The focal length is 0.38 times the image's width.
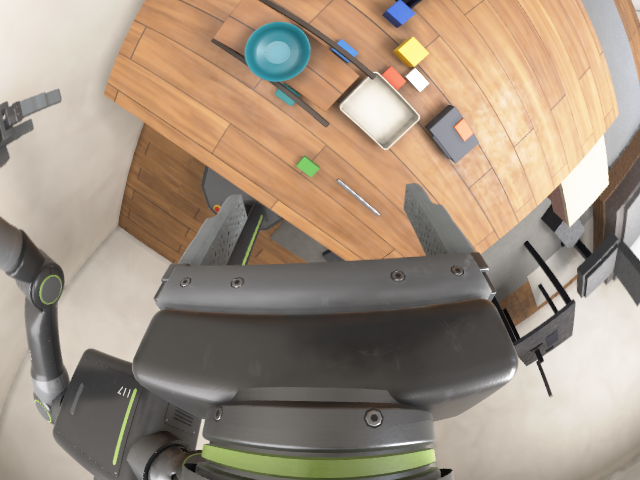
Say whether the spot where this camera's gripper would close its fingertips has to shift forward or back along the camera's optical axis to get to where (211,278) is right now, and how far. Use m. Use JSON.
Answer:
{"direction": "back", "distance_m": 0.085}

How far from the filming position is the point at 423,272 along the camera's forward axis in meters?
0.071

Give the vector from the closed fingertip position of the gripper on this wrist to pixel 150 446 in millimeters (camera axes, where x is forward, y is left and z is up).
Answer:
(48, 262, -343)

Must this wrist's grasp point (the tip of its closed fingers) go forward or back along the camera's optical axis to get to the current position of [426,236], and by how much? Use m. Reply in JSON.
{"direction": "back", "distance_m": 0.042}

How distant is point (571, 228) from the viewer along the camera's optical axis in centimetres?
127.8

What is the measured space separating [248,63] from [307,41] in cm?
11.0

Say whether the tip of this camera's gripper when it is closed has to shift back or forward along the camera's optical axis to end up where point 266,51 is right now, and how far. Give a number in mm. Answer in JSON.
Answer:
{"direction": "forward", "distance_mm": 192}

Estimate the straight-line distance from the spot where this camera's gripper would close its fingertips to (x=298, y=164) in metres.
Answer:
0.449

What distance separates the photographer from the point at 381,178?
607 millimetres

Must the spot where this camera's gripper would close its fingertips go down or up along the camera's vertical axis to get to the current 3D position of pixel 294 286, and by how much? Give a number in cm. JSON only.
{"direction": "down", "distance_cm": 4.1}

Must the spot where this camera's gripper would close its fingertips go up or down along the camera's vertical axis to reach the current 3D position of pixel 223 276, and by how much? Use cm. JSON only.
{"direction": "down", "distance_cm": 3.9}

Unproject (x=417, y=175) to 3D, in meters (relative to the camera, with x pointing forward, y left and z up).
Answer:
(0.596, -0.259, 0.171)

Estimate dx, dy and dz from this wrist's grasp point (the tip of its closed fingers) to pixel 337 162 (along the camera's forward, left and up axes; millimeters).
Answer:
(424, -41, 166)

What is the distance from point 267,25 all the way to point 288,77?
0.356 feet

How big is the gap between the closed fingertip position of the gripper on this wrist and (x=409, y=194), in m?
0.057

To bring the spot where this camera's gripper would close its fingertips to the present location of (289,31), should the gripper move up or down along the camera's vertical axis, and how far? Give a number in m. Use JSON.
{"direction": "up", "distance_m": 0.348}

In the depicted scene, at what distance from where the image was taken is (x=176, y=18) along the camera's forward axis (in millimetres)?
336

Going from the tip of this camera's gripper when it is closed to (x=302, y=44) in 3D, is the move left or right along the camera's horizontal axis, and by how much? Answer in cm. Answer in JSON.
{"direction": "left", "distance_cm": 3.4}

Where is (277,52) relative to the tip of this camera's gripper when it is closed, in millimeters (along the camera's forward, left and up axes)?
(197, 82, 325)

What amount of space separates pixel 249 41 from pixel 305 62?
0.355ft
